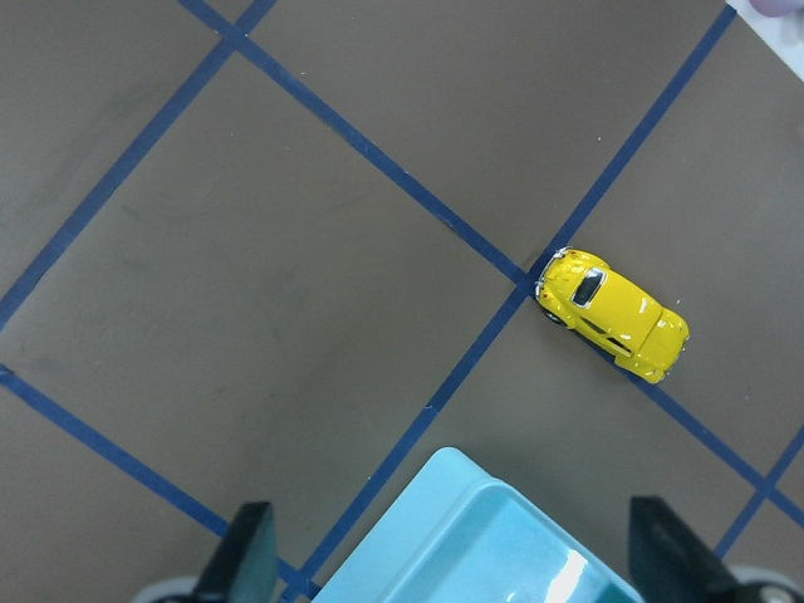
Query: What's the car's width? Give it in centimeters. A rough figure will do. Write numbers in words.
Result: Four centimetres.
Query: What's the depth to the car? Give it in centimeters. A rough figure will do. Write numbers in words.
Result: Thirty-six centimetres.
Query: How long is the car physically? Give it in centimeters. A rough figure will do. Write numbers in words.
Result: Ten centimetres.
